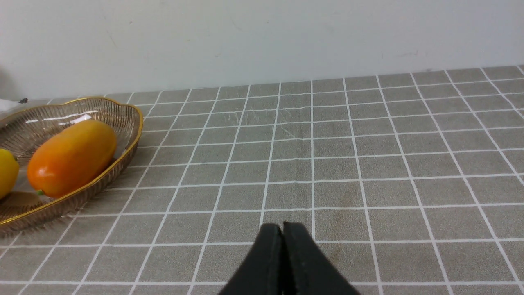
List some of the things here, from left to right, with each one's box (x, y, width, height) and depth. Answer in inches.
yellow fruit: [0, 149, 19, 50]; 15.4 in
orange papaya: [27, 120, 90, 78]; 14.9 in

